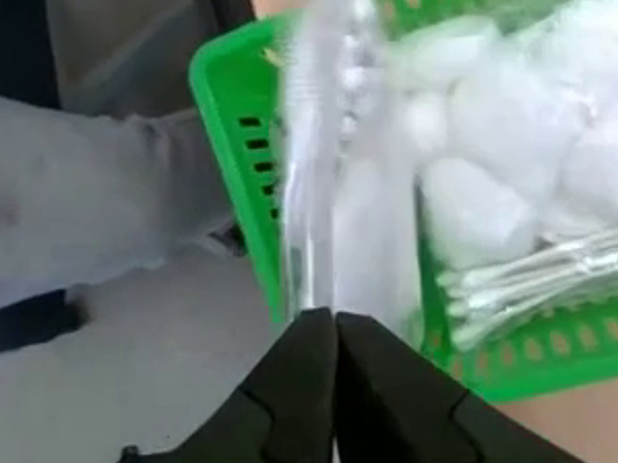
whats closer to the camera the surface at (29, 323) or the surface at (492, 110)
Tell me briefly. It looks like the surface at (492, 110) is nearer.
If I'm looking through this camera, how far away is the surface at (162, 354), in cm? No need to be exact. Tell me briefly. It's roughly 106 cm from the lens.
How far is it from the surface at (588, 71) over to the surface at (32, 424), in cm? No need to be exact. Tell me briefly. It comes to 118 cm.
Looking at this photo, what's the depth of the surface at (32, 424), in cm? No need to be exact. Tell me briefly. 114 cm, roughly.
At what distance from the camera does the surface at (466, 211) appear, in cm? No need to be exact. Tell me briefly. 18 cm, roughly.
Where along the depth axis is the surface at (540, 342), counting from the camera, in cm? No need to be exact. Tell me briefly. It's about 18 cm away.
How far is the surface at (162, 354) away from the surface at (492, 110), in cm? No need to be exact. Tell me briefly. 96 cm or so.
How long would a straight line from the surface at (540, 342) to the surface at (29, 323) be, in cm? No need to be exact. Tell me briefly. I get 54 cm.
